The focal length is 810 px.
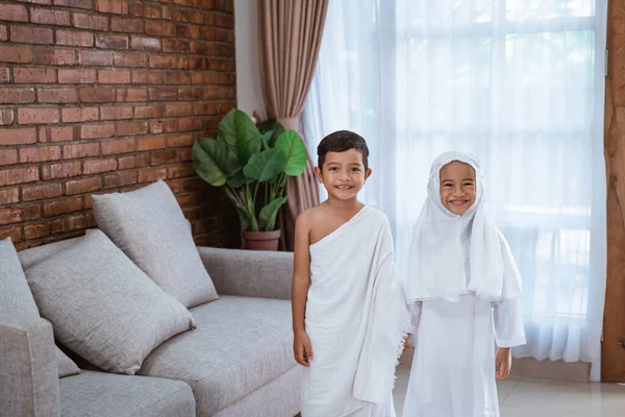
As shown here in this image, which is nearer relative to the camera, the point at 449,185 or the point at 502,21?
the point at 449,185

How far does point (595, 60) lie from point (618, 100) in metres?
0.22

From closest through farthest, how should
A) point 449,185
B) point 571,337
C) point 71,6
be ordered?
point 449,185 → point 71,6 → point 571,337

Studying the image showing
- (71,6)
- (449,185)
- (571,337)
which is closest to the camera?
(449,185)

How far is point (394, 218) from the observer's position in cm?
434

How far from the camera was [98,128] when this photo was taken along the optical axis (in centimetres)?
356

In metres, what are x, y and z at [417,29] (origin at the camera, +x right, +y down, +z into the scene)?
(0.54, -0.92, 4.16)

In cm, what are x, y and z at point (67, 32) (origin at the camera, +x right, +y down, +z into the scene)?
(-102, -73, 335)

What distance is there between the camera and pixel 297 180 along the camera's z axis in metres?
4.43

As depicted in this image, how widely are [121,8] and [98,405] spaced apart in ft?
6.43

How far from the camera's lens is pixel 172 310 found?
3.06 metres

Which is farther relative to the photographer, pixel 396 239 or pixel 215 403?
pixel 396 239

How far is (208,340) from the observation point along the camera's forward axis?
3049mm

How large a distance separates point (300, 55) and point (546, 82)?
1.32m

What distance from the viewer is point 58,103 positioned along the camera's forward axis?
3322 millimetres

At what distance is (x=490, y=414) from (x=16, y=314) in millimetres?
1433

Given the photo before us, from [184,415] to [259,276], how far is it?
3.89ft

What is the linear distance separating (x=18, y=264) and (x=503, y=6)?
255 cm

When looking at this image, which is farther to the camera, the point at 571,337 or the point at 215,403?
the point at 571,337

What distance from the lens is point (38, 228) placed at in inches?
128

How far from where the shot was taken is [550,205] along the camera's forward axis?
3.96m

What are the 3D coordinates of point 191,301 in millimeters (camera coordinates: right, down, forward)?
(-521, 400, 3469)

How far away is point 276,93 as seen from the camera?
4.51m
